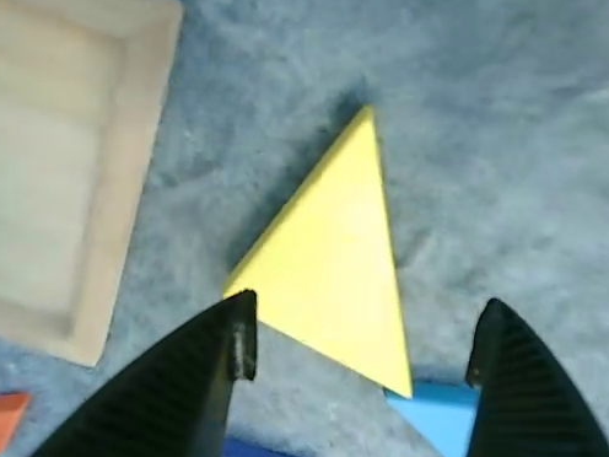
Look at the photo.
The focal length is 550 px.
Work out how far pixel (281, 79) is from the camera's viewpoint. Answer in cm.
The depth is 12.6 cm.

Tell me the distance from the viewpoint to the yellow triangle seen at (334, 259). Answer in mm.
Around 148 mm.

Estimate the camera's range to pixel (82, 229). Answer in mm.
About 157 mm from the camera.

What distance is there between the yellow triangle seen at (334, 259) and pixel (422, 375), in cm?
Roughly 6.0 cm.

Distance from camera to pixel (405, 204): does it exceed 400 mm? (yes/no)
no

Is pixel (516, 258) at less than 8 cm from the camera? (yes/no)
no

